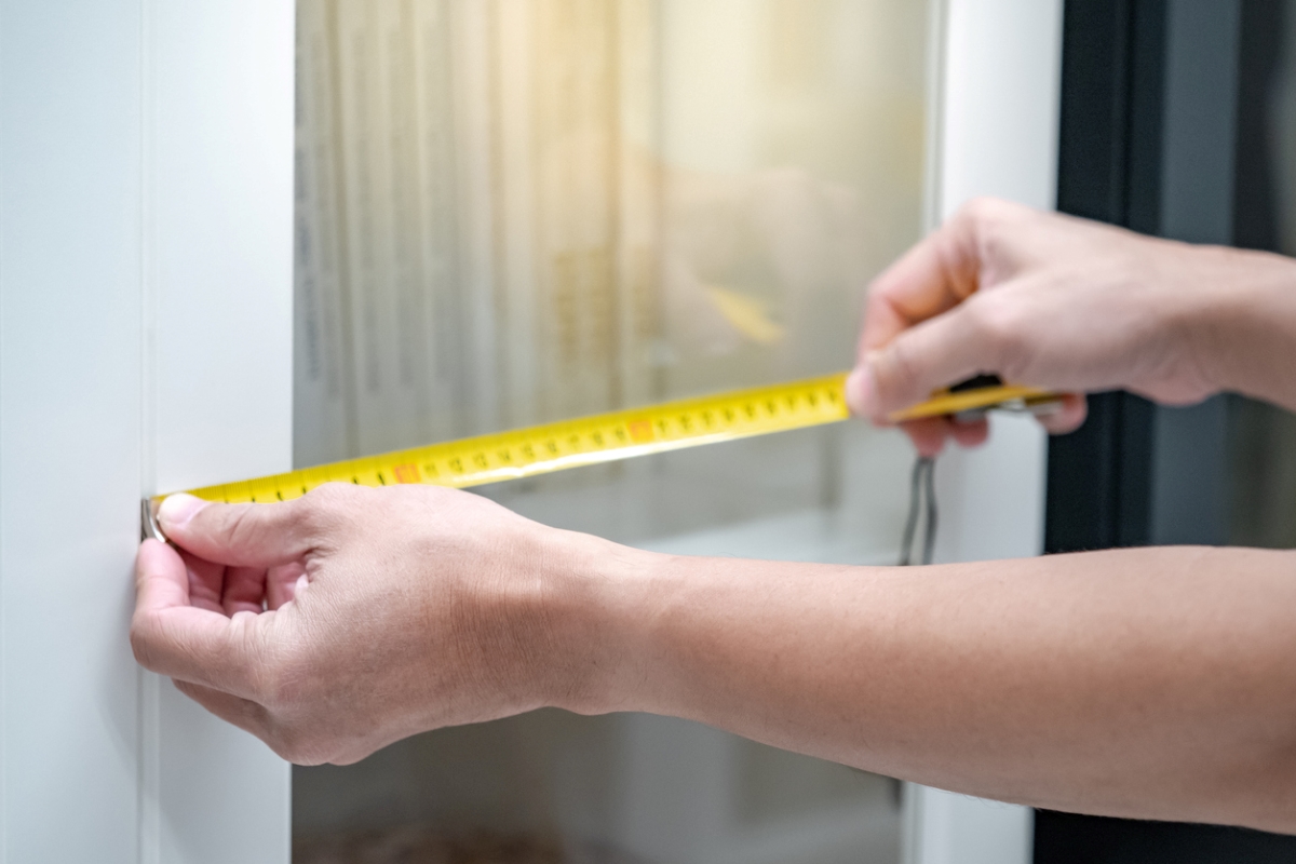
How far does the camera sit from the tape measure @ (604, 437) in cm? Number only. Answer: 43.8
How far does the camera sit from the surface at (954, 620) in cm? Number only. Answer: 29.7
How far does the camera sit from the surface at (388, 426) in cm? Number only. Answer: 42.5
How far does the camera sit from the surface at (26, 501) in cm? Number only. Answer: 34.8
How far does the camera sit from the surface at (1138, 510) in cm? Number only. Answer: 53.4
